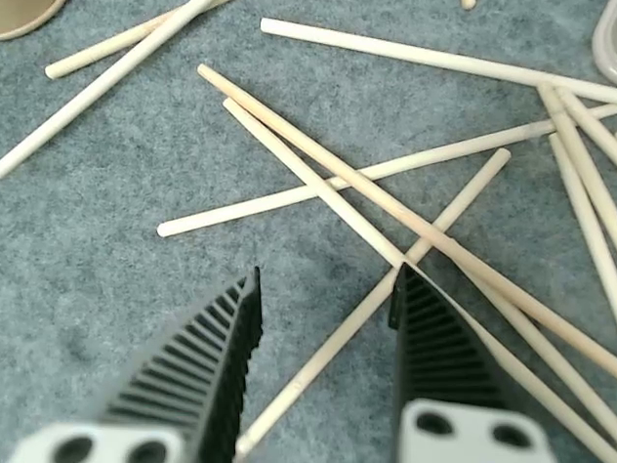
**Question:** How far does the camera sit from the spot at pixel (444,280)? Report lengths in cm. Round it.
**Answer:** 16

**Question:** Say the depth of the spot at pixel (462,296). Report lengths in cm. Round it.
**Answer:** 15

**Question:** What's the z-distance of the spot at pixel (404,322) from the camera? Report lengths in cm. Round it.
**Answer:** 10

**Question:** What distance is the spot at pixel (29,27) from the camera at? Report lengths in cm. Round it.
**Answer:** 19

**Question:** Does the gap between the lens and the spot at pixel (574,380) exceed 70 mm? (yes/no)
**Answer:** yes

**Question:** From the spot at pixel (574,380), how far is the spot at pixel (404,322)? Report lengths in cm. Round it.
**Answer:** 8

